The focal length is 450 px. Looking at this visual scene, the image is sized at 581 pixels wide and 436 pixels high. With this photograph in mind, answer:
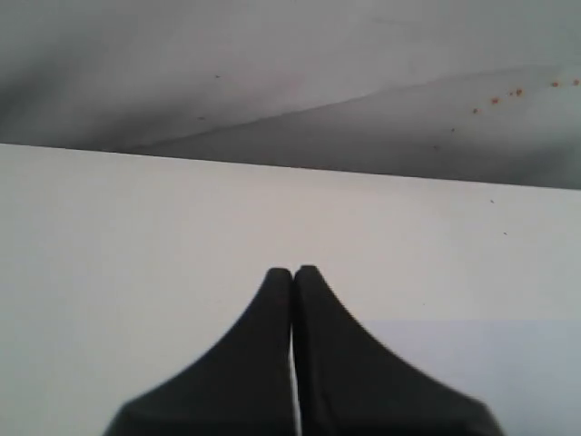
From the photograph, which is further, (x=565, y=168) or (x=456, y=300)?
(x=565, y=168)

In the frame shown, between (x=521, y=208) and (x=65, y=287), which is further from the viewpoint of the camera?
(x=521, y=208)

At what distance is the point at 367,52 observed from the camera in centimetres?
55.4

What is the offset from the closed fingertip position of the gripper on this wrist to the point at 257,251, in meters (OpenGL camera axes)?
(-0.035, -0.024, -0.351)

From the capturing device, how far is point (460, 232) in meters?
0.535

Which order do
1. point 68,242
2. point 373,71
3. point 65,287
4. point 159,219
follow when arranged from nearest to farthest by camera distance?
point 65,287 → point 68,242 → point 159,219 → point 373,71

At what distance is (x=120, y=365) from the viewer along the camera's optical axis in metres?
0.366

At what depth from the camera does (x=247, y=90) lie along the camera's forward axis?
593mm

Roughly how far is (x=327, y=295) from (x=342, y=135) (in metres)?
0.577

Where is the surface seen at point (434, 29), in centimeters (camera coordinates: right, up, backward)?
(17.2, 19.9, -53.2)

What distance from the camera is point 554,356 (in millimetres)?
431

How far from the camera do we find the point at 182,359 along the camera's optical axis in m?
0.377

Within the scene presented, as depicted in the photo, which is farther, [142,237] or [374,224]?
[374,224]

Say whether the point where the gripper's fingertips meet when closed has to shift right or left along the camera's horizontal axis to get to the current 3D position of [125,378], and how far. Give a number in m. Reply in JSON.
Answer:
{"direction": "left", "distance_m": 0.132}

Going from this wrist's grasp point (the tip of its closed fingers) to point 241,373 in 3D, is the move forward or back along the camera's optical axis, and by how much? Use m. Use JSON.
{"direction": "back", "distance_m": 0.053}

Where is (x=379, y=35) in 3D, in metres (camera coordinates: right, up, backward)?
(0.109, 0.193, -0.537)

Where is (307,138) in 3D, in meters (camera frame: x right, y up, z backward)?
(0.027, 0.088, -0.664)

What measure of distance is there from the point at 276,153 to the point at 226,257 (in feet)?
0.872

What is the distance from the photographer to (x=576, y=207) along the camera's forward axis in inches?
23.72

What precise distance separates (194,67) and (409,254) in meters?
0.346

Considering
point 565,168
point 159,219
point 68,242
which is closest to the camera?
point 68,242

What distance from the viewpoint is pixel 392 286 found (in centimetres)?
46.3

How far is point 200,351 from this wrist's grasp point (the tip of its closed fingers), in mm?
293

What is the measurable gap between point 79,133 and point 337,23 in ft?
1.284

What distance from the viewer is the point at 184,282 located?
0.430m

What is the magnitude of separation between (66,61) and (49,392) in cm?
38.9

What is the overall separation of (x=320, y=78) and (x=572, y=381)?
42.5 centimetres
